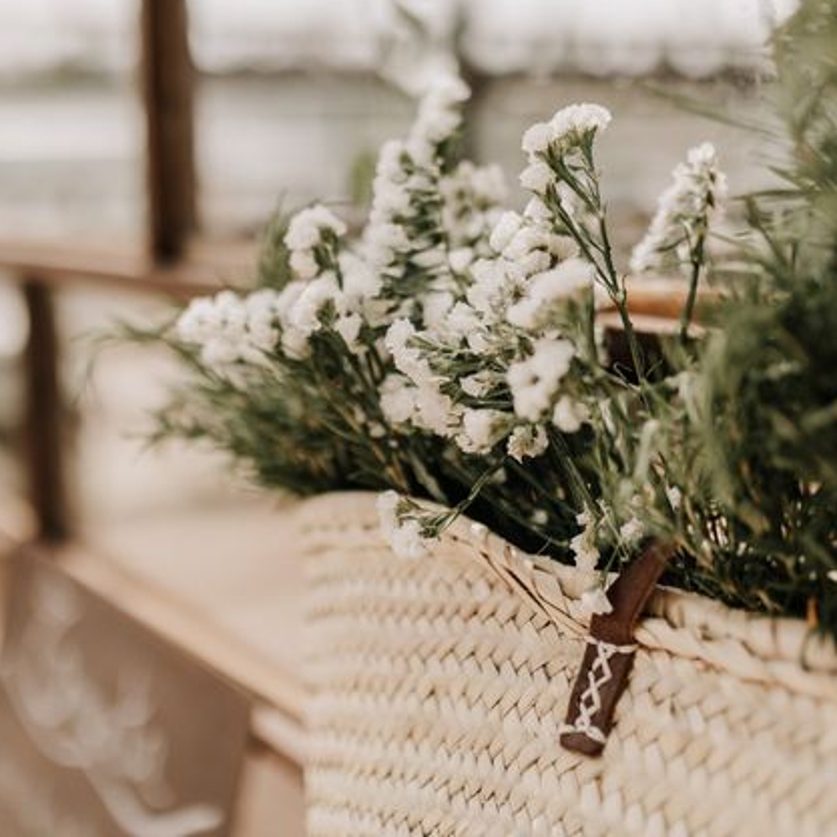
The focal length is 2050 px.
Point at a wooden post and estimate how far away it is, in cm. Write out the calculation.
Pixel: (45, 414)
Edge pixels: (37, 282), (53, 540)
Size in pixels = sqrt((53 - 37)^2 + (540 - 282)^2) = 258 px
Physical size ≈ 22.6 cm
Depth = focal length * physical size / size in pixels = 2050 * 22.6 / 258 = 179.6 cm
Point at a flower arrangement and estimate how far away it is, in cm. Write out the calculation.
Pixel: (442, 346)
Edge pixels: (169, 430), (703, 225)
Size in pixels = sqrt((703 - 169)^2 + (430 - 225)^2) = 572 px
Physical size ≈ 28.2 cm
Depth = focal length * physical size / size in pixels = 2050 * 28.2 / 572 = 101.1 cm
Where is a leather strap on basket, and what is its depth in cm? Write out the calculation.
Pixel: (611, 655)
Edge pixels: (575, 751), (655, 544)
Size in pixels = sqrt((655 - 575)^2 + (751 - 544)^2) = 222 px
Physical size ≈ 10.3 cm
Depth = focal length * physical size / size in pixels = 2050 * 10.3 / 222 = 95.1 cm
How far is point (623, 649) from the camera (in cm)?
94.8
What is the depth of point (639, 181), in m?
1.118
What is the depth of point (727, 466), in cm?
89.4
